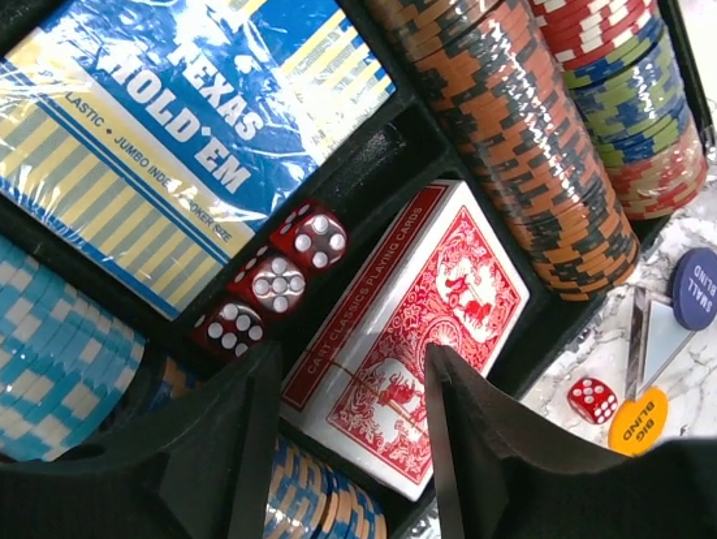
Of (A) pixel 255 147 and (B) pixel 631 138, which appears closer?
(A) pixel 255 147

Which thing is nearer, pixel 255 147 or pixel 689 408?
pixel 255 147

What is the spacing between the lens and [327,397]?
0.474 ft

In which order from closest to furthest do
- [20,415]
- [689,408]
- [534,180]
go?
[20,415]
[534,180]
[689,408]

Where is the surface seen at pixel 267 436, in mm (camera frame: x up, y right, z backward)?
(-41, -22, -123)

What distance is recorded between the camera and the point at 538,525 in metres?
0.051

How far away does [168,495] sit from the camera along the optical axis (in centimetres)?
6.5

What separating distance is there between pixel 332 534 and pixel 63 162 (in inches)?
5.07

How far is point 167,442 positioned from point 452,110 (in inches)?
4.66

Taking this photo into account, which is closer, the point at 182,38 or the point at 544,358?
the point at 182,38

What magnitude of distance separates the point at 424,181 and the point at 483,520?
0.114m

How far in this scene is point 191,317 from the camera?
0.140 m

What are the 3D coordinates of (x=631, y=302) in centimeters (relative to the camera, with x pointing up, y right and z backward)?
(-1.8, 14.8, -26.9)

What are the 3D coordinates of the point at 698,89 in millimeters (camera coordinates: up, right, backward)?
(70, 132, -195)

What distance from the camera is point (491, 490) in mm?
67

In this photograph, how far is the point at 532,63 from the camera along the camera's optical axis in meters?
0.143

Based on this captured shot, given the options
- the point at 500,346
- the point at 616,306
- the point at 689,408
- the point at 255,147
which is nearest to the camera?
the point at 255,147

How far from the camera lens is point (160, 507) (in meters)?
0.063

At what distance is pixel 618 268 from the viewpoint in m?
0.183

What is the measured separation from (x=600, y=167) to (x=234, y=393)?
0.140 meters

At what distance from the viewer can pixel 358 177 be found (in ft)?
0.563

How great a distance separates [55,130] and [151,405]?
0.219 feet
